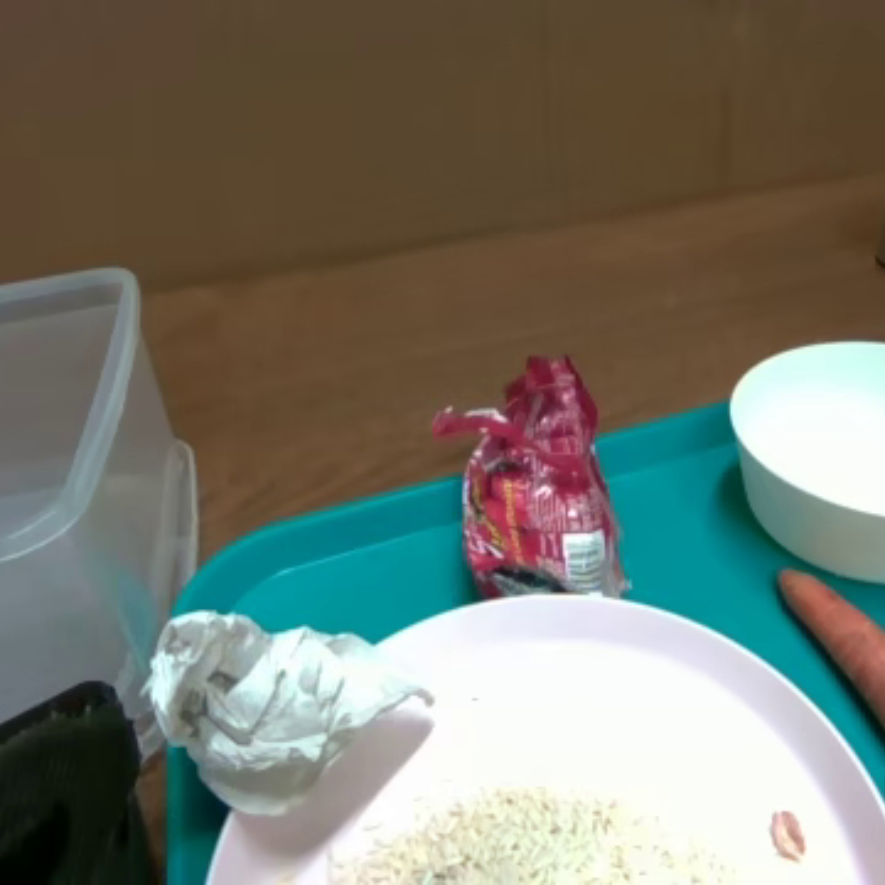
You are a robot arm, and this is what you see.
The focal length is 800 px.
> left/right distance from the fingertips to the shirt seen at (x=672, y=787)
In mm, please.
I can't tell, because I don't see any shirt.
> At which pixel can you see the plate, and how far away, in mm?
(x=684, y=763), 245mm
